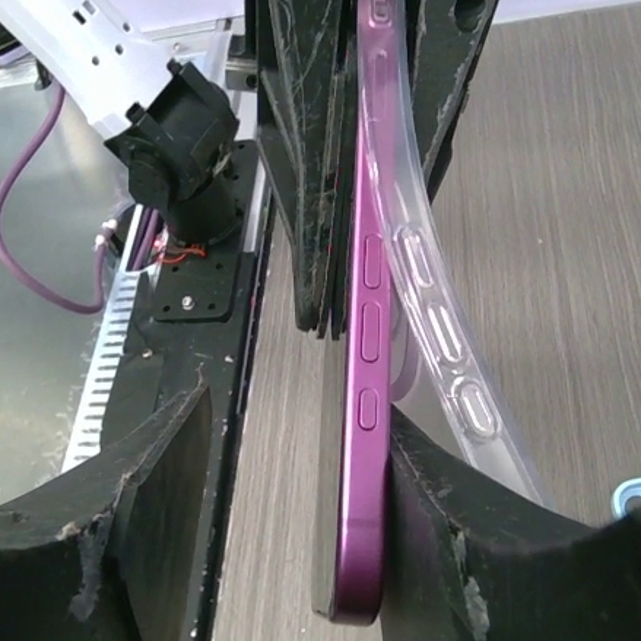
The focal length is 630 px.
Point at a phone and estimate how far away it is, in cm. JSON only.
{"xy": [349, 520], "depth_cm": 10.0}
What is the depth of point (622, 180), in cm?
49.1
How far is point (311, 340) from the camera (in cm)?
48.5
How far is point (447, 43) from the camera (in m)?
0.147
